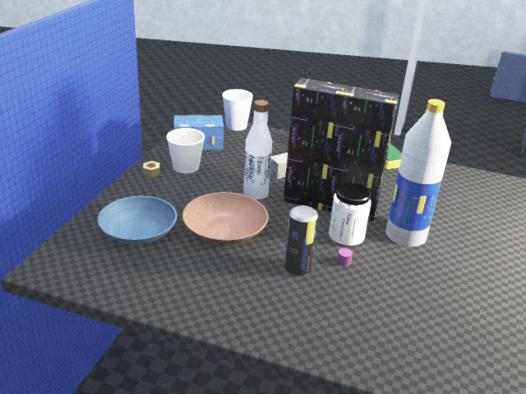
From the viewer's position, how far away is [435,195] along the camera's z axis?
1191 millimetres

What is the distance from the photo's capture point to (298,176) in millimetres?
1318

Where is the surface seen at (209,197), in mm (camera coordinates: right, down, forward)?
(-118, 1, 1297)

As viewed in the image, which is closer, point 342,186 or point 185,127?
point 342,186

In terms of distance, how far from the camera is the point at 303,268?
112.8 centimetres

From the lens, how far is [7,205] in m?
1.345

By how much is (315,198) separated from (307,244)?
0.831 ft

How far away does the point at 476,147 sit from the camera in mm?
3496

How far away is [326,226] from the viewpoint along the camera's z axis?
4.227ft

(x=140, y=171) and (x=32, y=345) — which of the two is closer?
(x=140, y=171)

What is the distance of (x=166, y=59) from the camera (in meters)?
4.488

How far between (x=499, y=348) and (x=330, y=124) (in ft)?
1.772

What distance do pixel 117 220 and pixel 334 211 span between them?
46.2cm

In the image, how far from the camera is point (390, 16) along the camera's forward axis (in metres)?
4.640

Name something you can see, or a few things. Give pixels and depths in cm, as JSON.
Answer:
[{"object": "can", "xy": [301, 240], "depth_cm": 109.0}, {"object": "box", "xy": [205, 126], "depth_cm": 152.4}]

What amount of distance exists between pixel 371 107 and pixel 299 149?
0.189 metres

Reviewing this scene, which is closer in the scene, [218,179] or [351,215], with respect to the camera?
[351,215]

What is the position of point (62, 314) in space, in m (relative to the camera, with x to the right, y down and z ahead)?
(-0.574, 0.338, 1.677)
